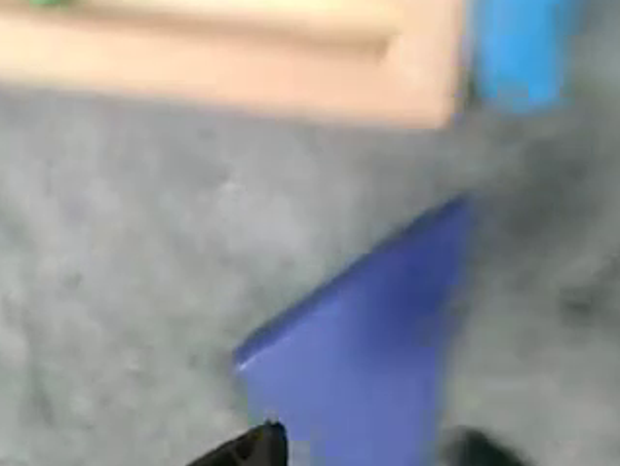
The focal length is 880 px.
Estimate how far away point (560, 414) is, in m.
0.158
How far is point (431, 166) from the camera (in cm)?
14.0
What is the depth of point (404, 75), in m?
0.127
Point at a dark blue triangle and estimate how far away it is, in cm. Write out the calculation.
Location: (371, 365)
Endpoints: (251, 337), (443, 370)
Span in the image = √((443 − 251)² + (370 − 337)²) = 195 px
Actual span ≈ 3.4 cm
Depth = focal length × actual span / span in the image = 880 × 3.4 / 195 = 15.3 cm
